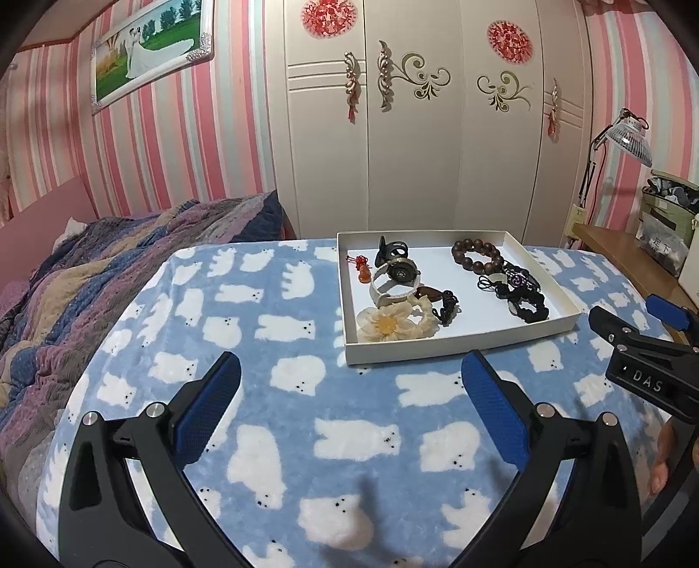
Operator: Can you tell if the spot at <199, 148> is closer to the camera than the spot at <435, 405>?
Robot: No
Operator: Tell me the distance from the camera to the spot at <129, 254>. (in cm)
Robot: 95.9 cm
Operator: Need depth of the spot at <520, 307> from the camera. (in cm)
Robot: 33.5 cm
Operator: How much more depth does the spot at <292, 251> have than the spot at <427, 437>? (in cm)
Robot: 25.4 cm
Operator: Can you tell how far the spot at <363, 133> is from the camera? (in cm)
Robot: 96.1 cm
